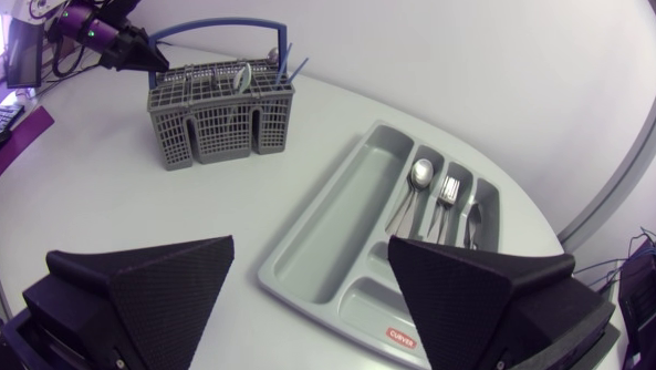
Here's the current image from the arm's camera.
Any idea how far the shiny spoon at pixel (418, 174) is from the grey moulded drawer organizer at pixel (335, 240)? Answer: 20.3cm.
From the camera, how far is point (293, 11)? Answer: 56.0cm.
How far does the camera sit from the grey moulded drawer organizer at pixel (335, 240)? Answer: 33.0cm.
In this image, which is closer: point (376, 181) or point (198, 24)? Answer: Point (198, 24).
Estimate the true distance between point (305, 218) and point (293, 11). Answer: 57.5cm.
At what distance from the camera does the shiny spoon at pixel (418, 174) appear? Answer: 42.9cm.
Find the depth of point (305, 218). Answer: 29.7cm.
Distance of the shiny fork at pixel (448, 191) from the lens? Answer: 42.6cm.
